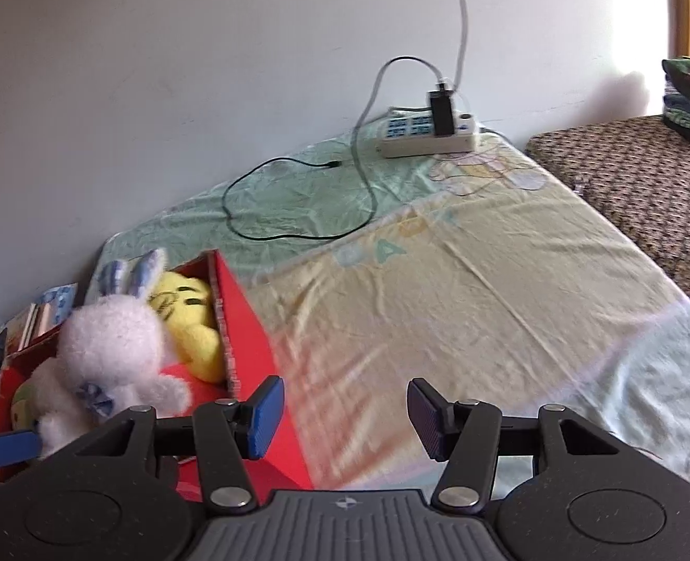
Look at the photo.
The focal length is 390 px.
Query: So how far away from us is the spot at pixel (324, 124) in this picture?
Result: 71.0 cm
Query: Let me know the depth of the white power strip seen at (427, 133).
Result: 58.5 cm
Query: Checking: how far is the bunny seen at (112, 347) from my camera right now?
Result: 19.7 cm
